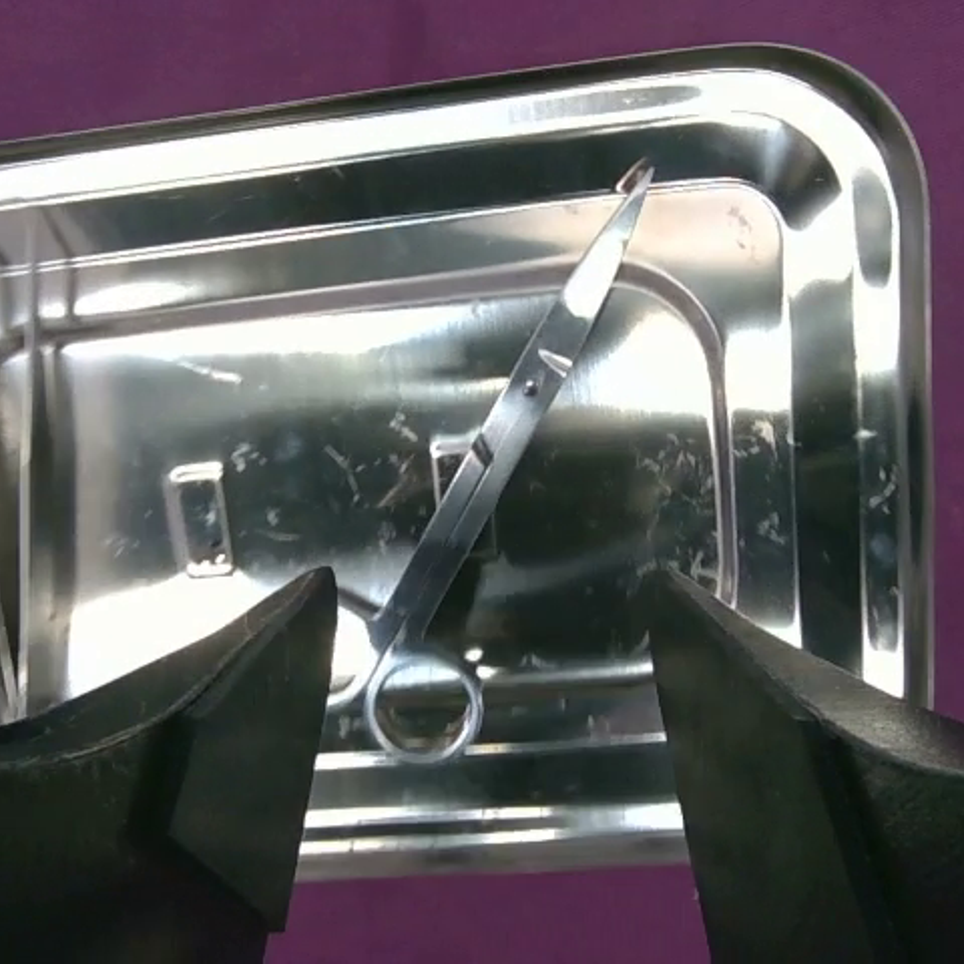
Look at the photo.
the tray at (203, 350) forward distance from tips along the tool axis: 5.4 cm
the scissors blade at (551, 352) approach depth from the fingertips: 4.9 cm
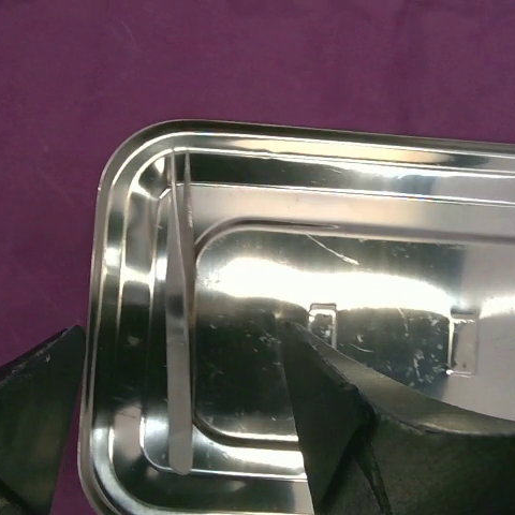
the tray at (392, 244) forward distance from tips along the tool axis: 3.8 cm
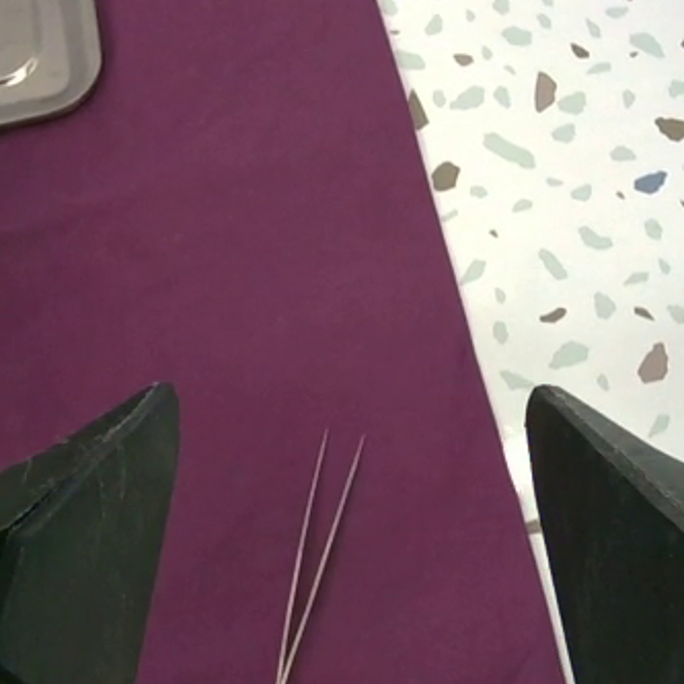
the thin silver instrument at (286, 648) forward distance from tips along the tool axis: 2.7 cm
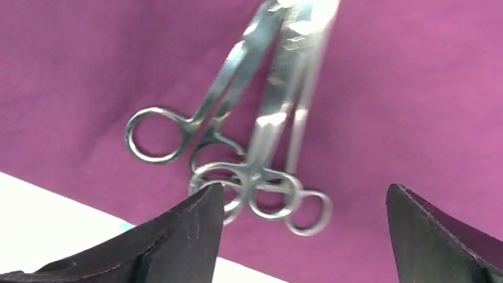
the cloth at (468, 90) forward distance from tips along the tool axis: 6.2 cm
